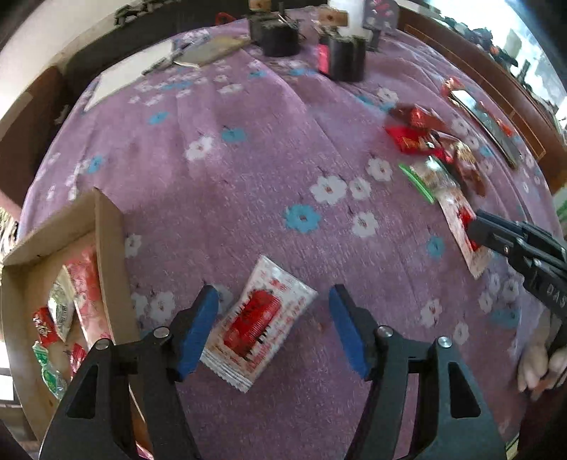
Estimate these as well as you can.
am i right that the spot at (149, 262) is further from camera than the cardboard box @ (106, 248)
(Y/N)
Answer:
Y.
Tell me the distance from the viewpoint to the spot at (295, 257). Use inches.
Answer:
5 in.
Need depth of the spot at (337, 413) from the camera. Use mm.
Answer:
92 mm.
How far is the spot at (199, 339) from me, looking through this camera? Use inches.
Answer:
3 in.
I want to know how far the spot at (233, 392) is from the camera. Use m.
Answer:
0.10 m.
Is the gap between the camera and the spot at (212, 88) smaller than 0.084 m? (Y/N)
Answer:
N.
